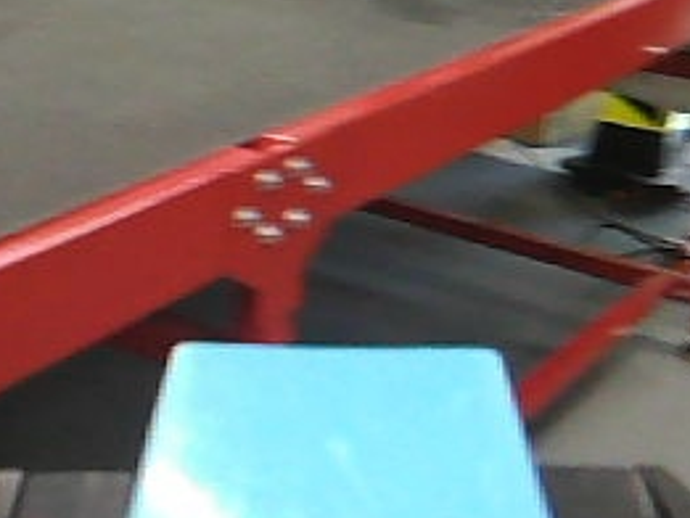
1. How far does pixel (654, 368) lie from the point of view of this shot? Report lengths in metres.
That's 2.967 m.
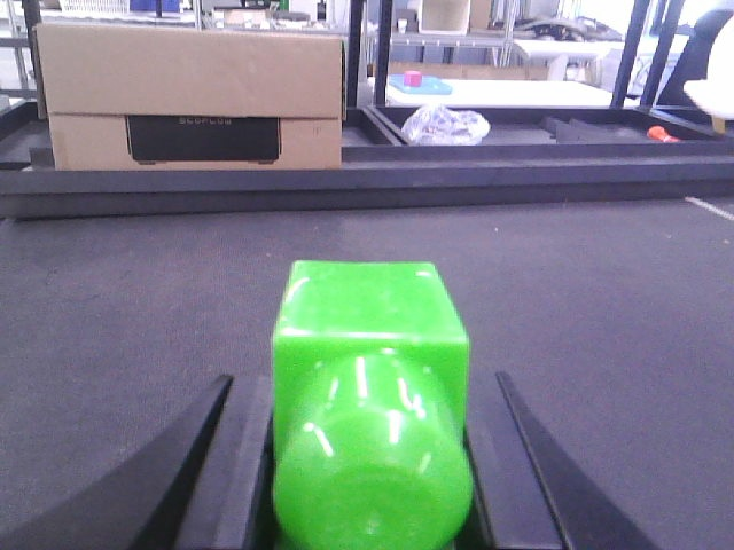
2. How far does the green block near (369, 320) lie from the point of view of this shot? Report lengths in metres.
That's 0.099 m.
